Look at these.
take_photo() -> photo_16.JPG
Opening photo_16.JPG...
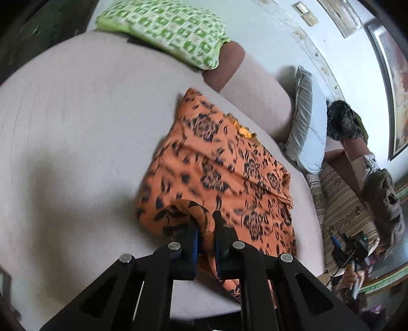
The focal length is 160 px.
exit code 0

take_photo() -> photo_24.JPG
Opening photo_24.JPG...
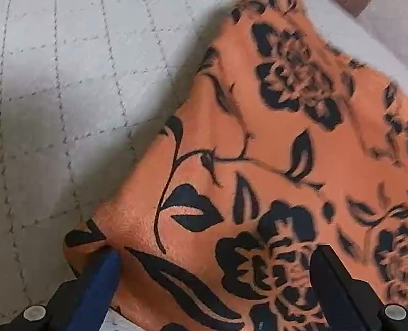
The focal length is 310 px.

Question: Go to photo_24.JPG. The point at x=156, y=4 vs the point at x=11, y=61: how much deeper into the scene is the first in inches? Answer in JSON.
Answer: {"value_in": 2.5}

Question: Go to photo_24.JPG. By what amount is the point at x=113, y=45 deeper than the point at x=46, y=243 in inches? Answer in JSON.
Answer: {"value_in": 2.3}

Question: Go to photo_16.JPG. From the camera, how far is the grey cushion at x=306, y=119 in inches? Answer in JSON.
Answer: {"value_in": 24.5}

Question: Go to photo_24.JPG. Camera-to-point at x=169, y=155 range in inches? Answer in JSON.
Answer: {"value_in": 5.1}

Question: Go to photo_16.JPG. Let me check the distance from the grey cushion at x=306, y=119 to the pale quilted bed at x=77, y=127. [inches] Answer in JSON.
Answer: {"value_in": 34.0}

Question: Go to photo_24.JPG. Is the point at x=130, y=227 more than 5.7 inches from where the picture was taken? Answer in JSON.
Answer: {"value": false}

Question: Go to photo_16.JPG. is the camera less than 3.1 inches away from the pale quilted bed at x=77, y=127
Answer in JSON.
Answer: {"value": false}

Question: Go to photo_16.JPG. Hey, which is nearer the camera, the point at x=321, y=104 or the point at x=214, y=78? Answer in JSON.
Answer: {"value": "point at x=214, y=78"}

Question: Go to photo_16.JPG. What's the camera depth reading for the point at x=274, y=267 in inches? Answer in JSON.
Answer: {"value_in": 2.5}

